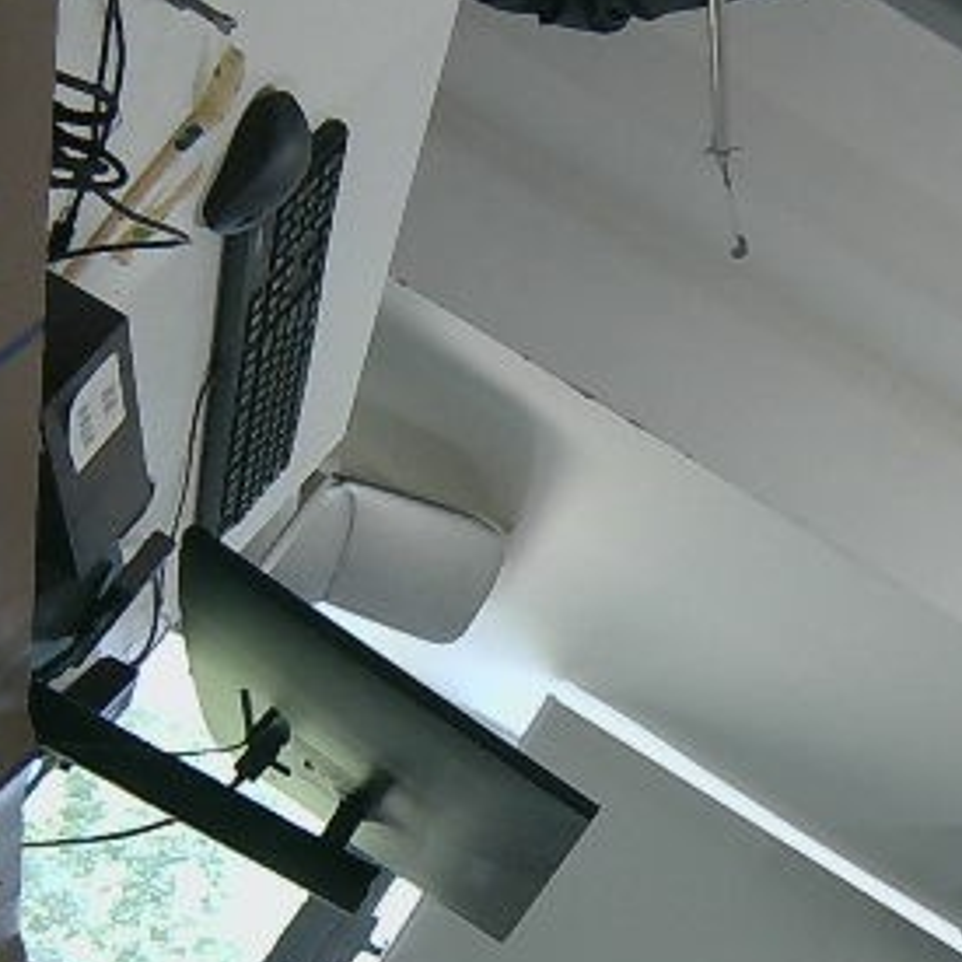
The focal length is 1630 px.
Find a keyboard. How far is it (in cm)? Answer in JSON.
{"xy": [271, 264], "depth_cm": 124.8}
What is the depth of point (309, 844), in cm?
122.1
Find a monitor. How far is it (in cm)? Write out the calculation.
Location: (411, 781)
Opposite edges: (183, 627), (548, 881)
Size in the image = √((548 - 183)² + (881 - 627)²) = 445 px
True size ≈ 31.5 cm
Depth = focal length · true size / size in the image = 1630 · 31.5 / 445 = 115.4 cm
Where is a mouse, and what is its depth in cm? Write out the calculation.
Location: (271, 152)
Opposite edges: (228, 233), (295, 99)
Size in the image = √((295 - 228)² + (233 - 99)²) = 150 px
True size ≈ 10.3 cm
Depth = focal length · true size / size in the image = 1630 · 10.3 / 150 = 111.9 cm
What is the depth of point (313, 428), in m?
1.664
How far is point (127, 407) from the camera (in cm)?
100.9
